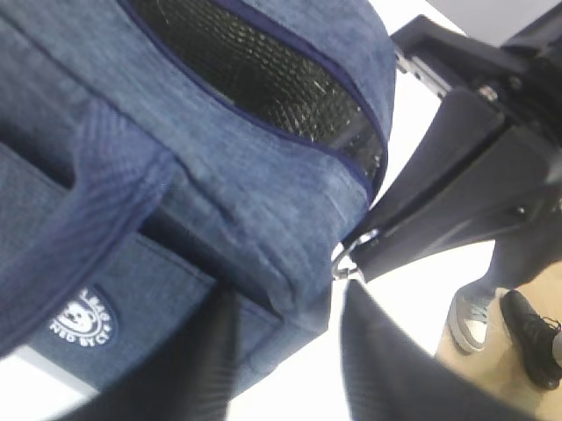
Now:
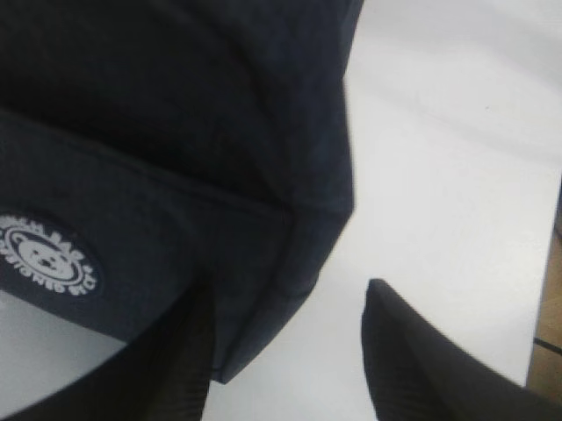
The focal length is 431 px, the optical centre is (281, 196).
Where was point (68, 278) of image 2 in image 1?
[84, 331]
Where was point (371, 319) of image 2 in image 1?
on the gripper
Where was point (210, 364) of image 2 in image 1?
on the gripper
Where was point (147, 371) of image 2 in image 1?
on the gripper
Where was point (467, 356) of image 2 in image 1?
on the gripper
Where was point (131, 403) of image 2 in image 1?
on the gripper
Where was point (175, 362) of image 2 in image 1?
on the gripper
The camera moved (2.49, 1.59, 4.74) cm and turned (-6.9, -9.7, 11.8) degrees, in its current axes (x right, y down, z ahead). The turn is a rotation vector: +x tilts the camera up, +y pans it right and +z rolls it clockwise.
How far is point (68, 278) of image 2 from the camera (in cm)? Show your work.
In image 1: (84, 331)
Lens distortion: small
Without the rotation = (84, 331) rotated by (6.9, 9.7, -11.8) degrees = (194, 297)
Parallax in x = 194 − 68 = 126 px
Pixels from centre = 194 − 281 = -87 px
Depth = (focal length × move right − pixels from centre × move ahead) ÷ parallax = (431 × 2.49 − (-87) × 4.74) ÷ 126 = (1073.19 − (-412.38)) ÷ 126 = 1485.57 ÷ 126 = 11.8 cm
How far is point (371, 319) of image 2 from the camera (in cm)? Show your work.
In image 1: it moves with the camera, so can't triangulate
Depth by eye ≈ 10.7 cm
